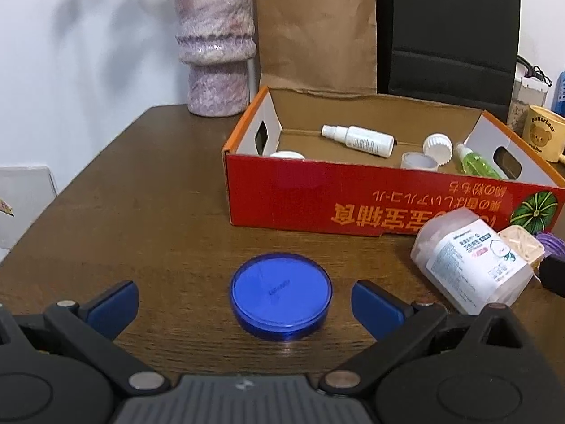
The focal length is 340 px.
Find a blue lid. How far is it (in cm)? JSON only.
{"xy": [281, 294], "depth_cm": 20.6}
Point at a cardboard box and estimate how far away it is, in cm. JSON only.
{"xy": [348, 191], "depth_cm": 25.0}
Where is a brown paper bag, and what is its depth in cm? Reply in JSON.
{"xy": [315, 11], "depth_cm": 47.9}
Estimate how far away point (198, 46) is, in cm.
47.3
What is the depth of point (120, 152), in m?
0.445
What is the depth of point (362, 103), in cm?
42.5
